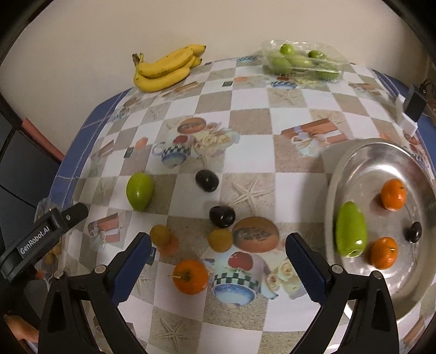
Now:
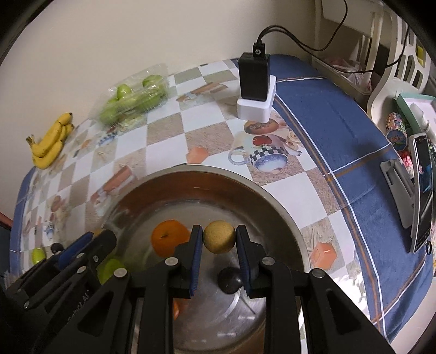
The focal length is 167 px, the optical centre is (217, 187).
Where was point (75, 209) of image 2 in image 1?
[247, 137]
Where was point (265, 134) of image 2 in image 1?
[413, 144]
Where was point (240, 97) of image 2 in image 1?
[402, 111]
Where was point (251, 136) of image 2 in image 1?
[408, 142]
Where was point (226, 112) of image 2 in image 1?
[389, 116]
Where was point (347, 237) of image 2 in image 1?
out of view
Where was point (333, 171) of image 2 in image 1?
out of view
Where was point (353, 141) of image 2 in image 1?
out of view
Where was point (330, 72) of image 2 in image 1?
out of view
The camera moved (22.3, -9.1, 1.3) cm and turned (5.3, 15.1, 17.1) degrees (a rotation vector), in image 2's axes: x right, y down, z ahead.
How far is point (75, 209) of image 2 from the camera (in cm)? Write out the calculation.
In image 1: (247, 137)
Lens distortion: too large to triangulate
Depth ~ 22.2 cm
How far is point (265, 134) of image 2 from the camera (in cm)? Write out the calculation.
In image 1: (413, 144)
Lens distortion: too large to triangulate
Depth ~ 22.2 cm
